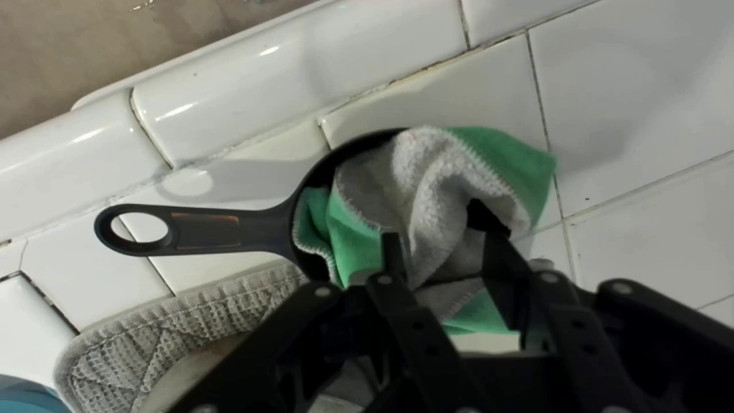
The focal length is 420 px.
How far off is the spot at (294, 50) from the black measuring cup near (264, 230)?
Estimated: 85 millimetres.
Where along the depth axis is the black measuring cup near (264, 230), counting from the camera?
Around 196 millimetres.
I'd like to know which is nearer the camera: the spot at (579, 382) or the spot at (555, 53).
The spot at (579, 382), by the look of it.
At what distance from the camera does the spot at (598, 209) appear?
That's 251 millimetres.
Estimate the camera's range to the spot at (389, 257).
Close to 144 millimetres.
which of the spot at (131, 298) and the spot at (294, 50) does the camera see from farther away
The spot at (131, 298) is deeper.
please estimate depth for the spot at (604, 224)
About 256 millimetres from the camera.
